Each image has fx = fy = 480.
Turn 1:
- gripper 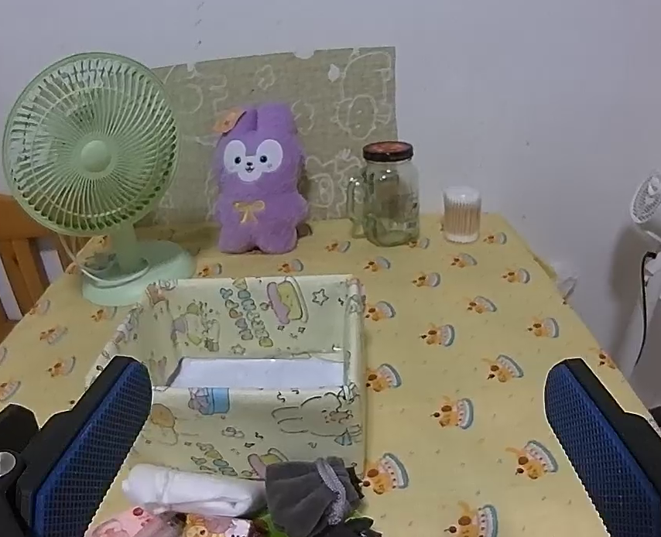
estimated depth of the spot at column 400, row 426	385 mm
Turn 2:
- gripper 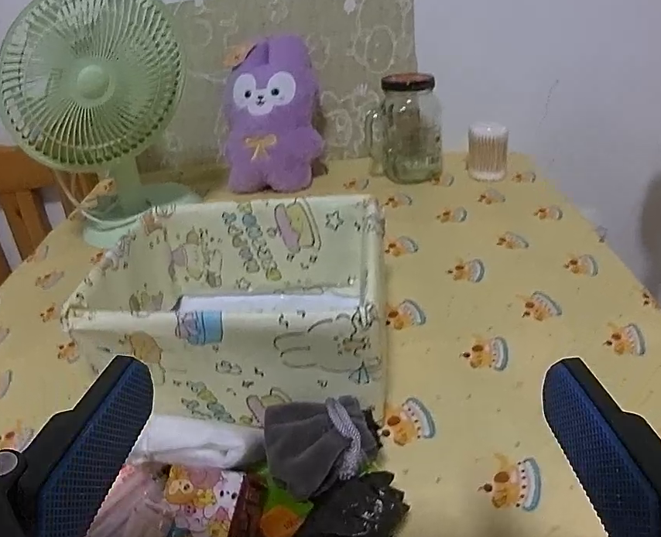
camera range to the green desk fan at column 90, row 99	420 mm
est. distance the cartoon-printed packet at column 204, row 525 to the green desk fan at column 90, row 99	408 mm
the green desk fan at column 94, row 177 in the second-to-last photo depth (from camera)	474 mm
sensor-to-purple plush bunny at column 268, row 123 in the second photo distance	612 mm
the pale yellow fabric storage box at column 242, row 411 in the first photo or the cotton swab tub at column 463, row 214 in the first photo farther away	the cotton swab tub
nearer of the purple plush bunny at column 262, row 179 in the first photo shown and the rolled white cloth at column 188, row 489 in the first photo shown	the rolled white cloth
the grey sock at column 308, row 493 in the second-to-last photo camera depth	272 mm
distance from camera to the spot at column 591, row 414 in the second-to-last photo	86 mm
